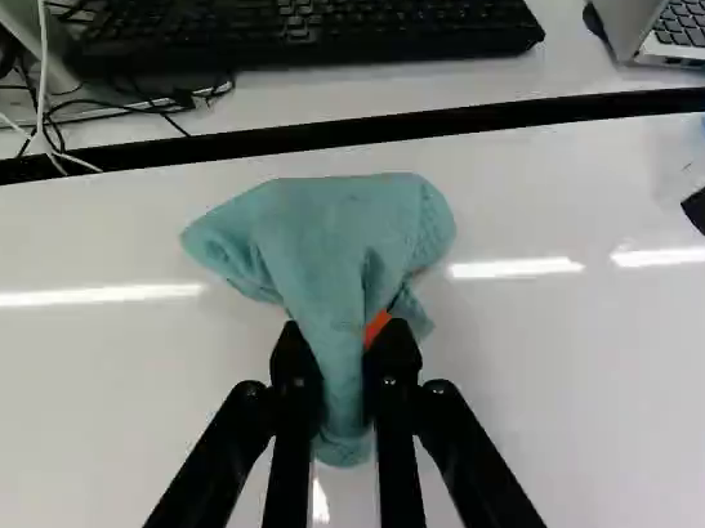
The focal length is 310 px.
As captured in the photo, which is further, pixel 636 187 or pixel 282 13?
pixel 282 13

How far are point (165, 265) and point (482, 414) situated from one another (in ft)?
0.794

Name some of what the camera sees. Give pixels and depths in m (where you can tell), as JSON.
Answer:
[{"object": "green towel", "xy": [337, 228]}, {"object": "keyboard", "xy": [306, 27], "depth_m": 0.277}]

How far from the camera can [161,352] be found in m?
0.206

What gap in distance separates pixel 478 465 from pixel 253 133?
0.284m

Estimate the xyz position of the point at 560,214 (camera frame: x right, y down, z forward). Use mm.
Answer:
(159, -38, 239)

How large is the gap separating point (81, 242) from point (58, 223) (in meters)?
0.034

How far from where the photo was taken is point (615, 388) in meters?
0.194

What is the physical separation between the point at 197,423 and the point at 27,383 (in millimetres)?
128

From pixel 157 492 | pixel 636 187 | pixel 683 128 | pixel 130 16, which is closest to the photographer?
pixel 157 492

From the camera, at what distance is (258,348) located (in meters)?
0.206

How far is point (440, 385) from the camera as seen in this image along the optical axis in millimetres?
127

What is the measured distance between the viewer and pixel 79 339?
0.210 metres

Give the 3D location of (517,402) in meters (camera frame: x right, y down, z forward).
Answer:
(0.100, 0.084, 0.192)

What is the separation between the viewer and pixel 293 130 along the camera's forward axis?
276mm

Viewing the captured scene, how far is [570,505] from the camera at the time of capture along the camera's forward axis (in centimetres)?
17.2

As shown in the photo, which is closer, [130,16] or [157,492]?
[157,492]

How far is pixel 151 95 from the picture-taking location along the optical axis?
27.6 cm
